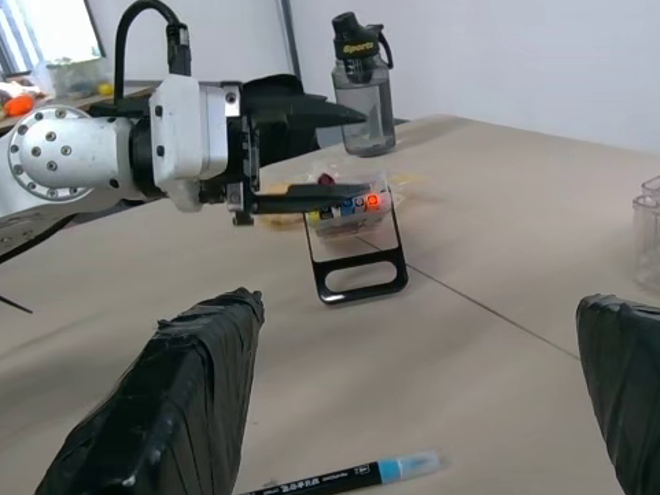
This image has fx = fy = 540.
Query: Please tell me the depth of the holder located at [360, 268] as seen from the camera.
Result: approximately 47.6cm
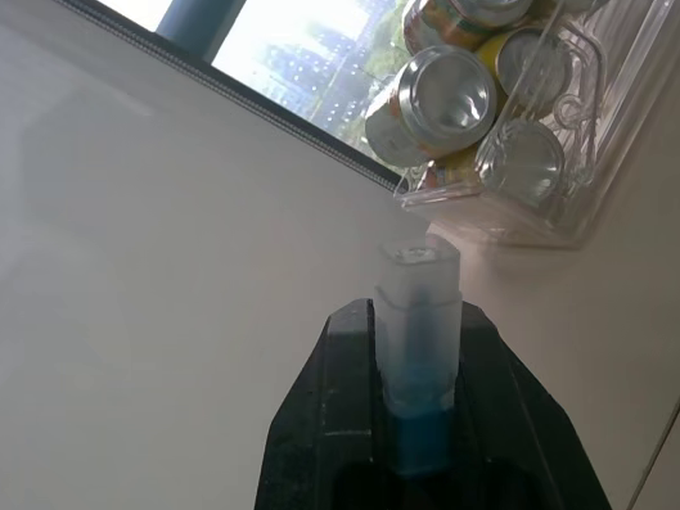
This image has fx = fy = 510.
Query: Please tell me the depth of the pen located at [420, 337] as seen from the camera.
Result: approximately 6.5cm
